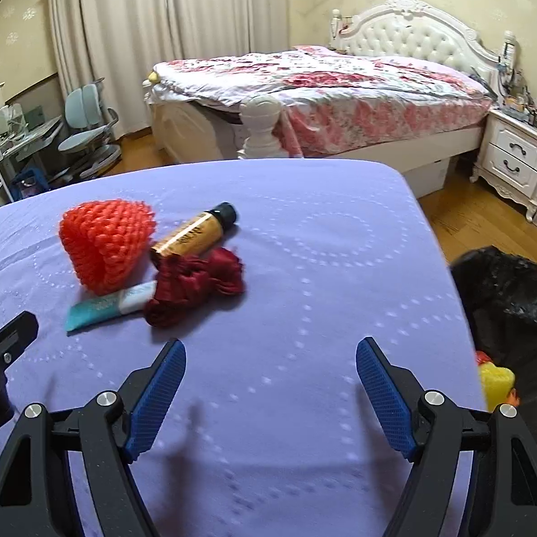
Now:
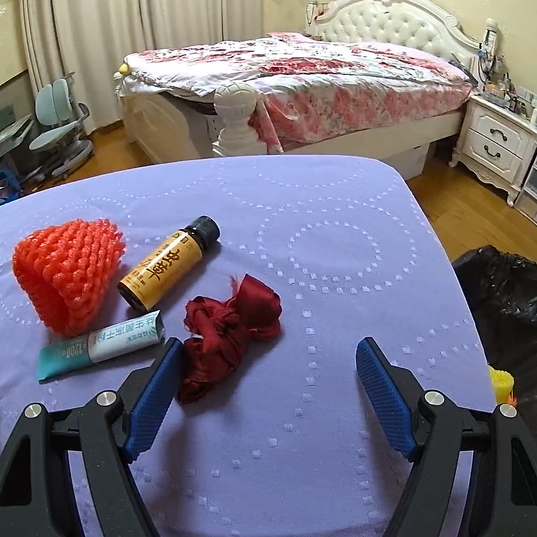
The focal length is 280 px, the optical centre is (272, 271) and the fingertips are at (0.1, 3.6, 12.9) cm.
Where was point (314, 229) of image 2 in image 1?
[319, 217]
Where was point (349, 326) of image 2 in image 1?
[340, 292]
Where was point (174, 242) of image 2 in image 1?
[199, 220]
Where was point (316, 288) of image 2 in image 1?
[315, 261]
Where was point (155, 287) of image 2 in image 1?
[181, 254]
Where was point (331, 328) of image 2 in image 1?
[325, 292]
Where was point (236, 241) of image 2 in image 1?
[251, 224]
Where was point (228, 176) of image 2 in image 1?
[248, 174]
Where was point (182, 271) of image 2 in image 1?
[204, 244]
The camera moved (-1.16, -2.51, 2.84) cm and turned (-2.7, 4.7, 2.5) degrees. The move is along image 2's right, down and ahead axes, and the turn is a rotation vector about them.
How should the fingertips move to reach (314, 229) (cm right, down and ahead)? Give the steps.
Same point in image 1: (319, 217)
Lens distortion: small
Corrected for the turn = (319, 217) rotated by (2.7, -4.7, -2.5) degrees = (293, 202)
Parallax in y = 202 − 229 = -27 px
Pixels from centre = 202 − 271 = -69 px
Depth = (focal length × move down − pixels from centre × move ahead) ÷ parallax = (280 × (-2.51) − (-69) × 2.84) ÷ (-27) = (-702.8 − (-195.96)) ÷ (-27) = -506.84 ÷ (-27) = 18.8 cm
Right of the camera = (x − centre x) × depth ÷ focal length = (314 − 272) × 18.8 ÷ 280 = 2.8 cm
Down from the camera = (y − centre y) × depth ÷ focal length = (229 − 271) × 18.8 ÷ 280 = -2.8 cm
Offset = (right, down, depth) − fingertips = (2.8, -2.8, 18.8) − (0.1, 3.6, 12.9) = (2.7, -6.4, 5.9) cm
Between the fingers? no
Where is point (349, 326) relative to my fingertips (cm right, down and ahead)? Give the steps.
Same point in image 1: (340, 292)
Lens distortion: small
Corrected for the turn = (340, 292) rotated by (2.7, -4.7, -2.5) degrees = (317, 276)
Parallax in y = 276 − 326 = -50 px
Pixels from centre = 276 − 271 = 5 px
Depth = (focal length × move down − pixels from centre × move ahead) ÷ parallax = (280 × (-2.51) − 5 × 2.84) ÷ (-50) = (-702.8 − 14.2) ÷ (-50) = -717 ÷ (-50) = 14.3 cm
Right of the camera ≈ 4.1 cm
Down from the camera ≈ 2.9 cm
Offset = (right, down, depth) − fingertips = (4.1, 2.9, 14.3) − (0.1, 3.6, 12.9) = (4.0, -0.7, 1.4) cm
Between the fingers? no
